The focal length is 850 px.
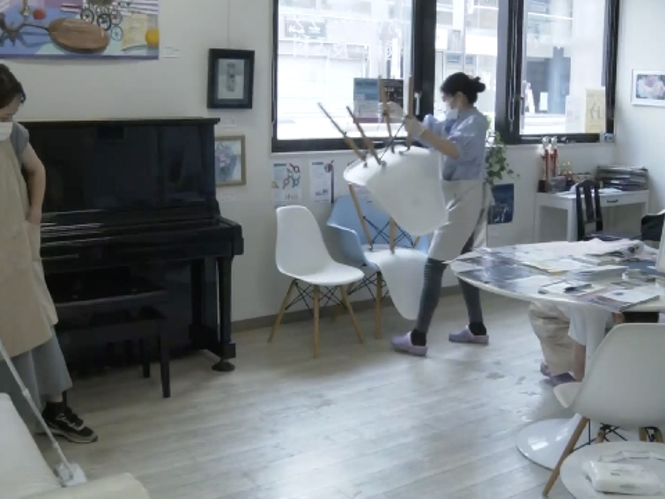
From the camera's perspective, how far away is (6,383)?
328 cm

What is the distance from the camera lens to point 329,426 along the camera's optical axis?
11.7 feet

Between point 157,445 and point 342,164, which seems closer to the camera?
point 157,445

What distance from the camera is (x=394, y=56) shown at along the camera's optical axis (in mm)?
5467

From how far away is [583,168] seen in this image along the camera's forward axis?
650cm

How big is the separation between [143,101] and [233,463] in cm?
201

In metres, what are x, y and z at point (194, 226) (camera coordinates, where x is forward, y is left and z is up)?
(4.16, 0.67, 0.11)

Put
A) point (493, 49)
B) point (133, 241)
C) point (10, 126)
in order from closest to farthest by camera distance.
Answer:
point (10, 126) < point (133, 241) < point (493, 49)

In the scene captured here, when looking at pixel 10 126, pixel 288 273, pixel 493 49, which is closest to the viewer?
pixel 10 126

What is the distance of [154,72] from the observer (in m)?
4.36

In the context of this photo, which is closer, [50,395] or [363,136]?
[50,395]

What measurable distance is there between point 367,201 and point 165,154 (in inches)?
57.5

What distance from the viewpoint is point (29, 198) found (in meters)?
3.36

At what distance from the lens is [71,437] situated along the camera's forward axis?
340 cm

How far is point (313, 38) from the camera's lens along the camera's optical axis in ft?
16.7

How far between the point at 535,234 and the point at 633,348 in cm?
380

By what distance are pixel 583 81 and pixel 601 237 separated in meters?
2.17

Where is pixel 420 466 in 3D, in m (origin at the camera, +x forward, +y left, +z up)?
(3.20, -0.33, -0.81)

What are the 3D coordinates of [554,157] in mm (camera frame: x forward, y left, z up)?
(6177, -1620, 671)

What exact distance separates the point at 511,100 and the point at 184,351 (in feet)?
10.0

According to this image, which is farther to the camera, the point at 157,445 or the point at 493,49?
the point at 493,49

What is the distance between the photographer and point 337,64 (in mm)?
5252

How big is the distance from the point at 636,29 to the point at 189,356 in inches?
169
